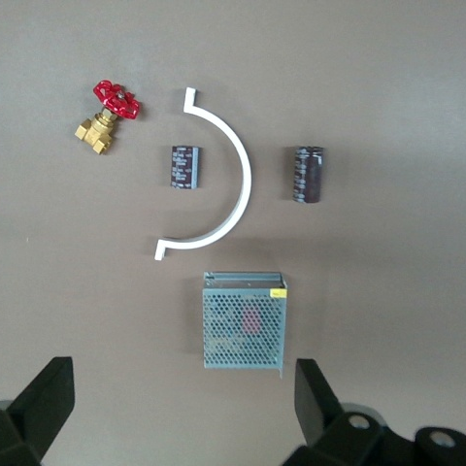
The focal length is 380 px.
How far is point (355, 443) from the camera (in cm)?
9.5
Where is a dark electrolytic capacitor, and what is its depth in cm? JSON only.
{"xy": [309, 157], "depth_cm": 41.4}
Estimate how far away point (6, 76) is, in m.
0.42
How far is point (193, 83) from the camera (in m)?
0.42
